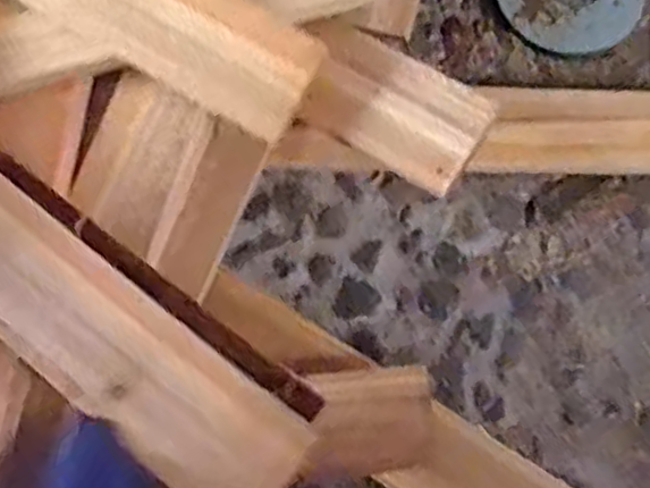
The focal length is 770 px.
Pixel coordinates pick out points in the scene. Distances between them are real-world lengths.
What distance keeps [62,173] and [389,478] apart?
0.27 metres

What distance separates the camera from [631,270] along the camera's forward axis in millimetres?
538

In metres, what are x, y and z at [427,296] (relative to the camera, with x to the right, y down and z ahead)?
(0.071, 0.036, 0.536)

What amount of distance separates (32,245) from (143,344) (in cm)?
8.2

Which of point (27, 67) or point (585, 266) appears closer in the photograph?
point (27, 67)

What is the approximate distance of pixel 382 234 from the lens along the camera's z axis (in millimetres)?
543

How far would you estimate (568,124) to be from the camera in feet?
1.76

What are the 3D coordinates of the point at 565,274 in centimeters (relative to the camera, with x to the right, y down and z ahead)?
(16.8, 2.0, 54.0)

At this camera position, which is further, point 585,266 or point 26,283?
point 585,266

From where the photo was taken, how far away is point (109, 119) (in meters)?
0.45

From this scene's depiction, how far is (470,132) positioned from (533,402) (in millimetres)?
197

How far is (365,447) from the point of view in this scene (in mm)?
477

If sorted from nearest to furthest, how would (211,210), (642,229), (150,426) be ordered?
(150,426) → (211,210) → (642,229)

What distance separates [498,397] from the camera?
0.52 metres

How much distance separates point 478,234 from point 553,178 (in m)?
0.07

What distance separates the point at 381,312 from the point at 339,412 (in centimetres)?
8.6

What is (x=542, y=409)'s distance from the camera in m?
0.52

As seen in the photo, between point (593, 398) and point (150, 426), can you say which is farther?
point (593, 398)

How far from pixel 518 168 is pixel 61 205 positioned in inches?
12.16

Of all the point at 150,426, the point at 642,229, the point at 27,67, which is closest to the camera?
the point at 150,426

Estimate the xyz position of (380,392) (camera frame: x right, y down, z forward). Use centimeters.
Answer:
(3.4, 9.0, 48.1)

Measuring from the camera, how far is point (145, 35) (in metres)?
0.43

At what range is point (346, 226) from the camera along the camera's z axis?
0.55 meters
